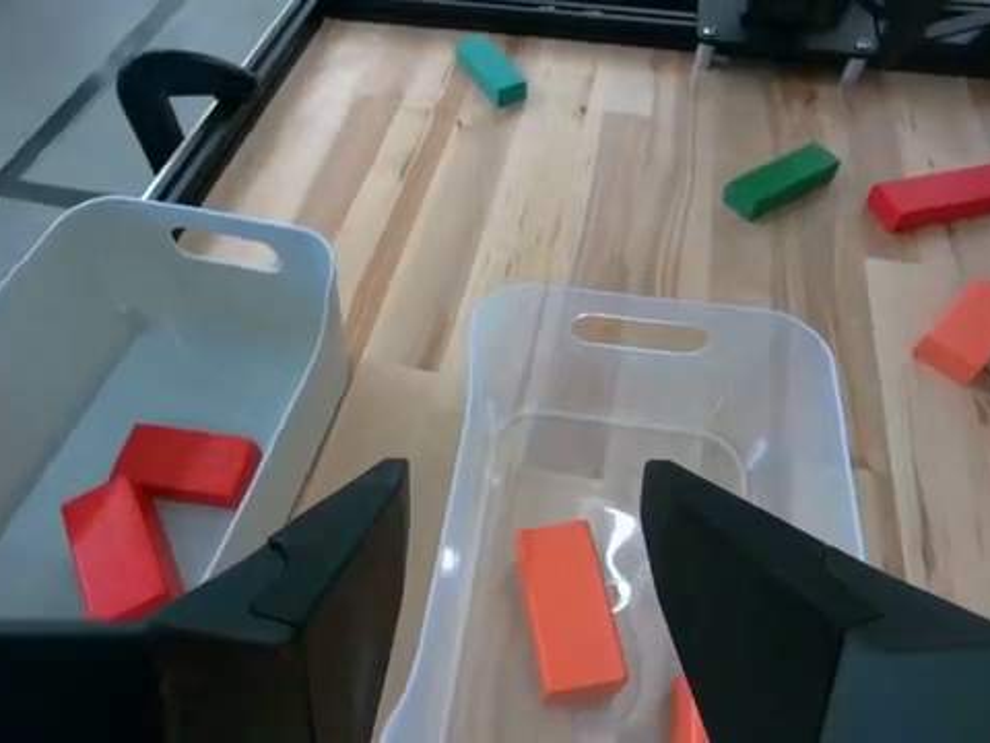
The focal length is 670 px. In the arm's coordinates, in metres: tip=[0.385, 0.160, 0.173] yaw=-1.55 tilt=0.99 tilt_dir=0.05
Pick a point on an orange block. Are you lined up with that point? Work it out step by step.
Orange block: pixel (576, 632)
Where the gripper would land if it went straight down: (530, 711)
Gap right in the image ≈ 0.017 m
Gap up in the image ≈ 0.020 m
Image right, in the arm's axes = (cos(yaw), sin(yaw)) = (cos(-1.55), sin(-1.55)) = (0.021, -1.000)
Image up, in the arm's axes = (-sin(yaw), cos(yaw)) = (1.000, 0.021)
Move = gap right * image right + gap up * image up = 0.017 * (0.021, -1.000) + 0.020 * (1.000, 0.021) = (0.020, -0.017) m
Target = tip + move = (0.385, 0.160) + (0.020, -0.017) = (0.405, 0.143) m
Length of the move = sqrt(0.020^2 + (-0.017)^2) = 0.026 m
Lined up (within 0.02 m)? 0.026 >= 0.02, so no
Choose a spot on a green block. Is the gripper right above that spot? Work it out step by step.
Green block: pixel (790, 176)
Where the gripper would land if it went straight down: (530, 711)
Gap right in the image ≈ 0.174 m
Gap up in the image ≈ 0.292 m
Image right, in the arm's axes = (cos(yaw), sin(yaw)) = (cos(-1.55), sin(-1.55)) = (0.021, -1.000)
Image up, in the arm's axes = (-sin(yaw), cos(yaw)) = (1.000, 0.021)
Move = gap right * image right + gap up * image up = 0.174 * (0.021, -1.000) + 0.292 * (1.000, 0.021) = (0.296, -0.168) m
Target = tip + move = (0.385, 0.160) + (0.296, -0.168) = (0.681, -0.008) m
Length of the move = sqrt(0.296^2 + (-0.168)^2) = 0.340 m
Lined up (within 0.02 m)? 0.340 >= 0.02, so no
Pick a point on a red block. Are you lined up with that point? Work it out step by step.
Red block: pixel (988, 188)
Where the gripper would land if it went straight down: (530, 711)
Gap right in the image ≈ 0.289 m
Gap up in the image ≈ 0.277 m
Image right, in the arm's axes = (cos(yaw), sin(yaw)) = (cos(-1.55), sin(-1.55)) = (0.021, -1.000)
Image up, in the arm's axes = (-sin(yaw), cos(yaw)) = (1.000, 0.021)
Move = gap right * image right + gap up * image up = 0.289 * (0.021, -1.000) + 0.277 * (1.000, 0.021) = (0.283, -0.283) m
Target = tip + move = (0.385, 0.160) + (0.283, -0.283) = (0.668, -0.123) m
Length of the move = sqrt(0.283^2 + (-0.283)^2) = 0.400 m
Lined up (within 0.02 m)? 0.400 >= 0.02, so no
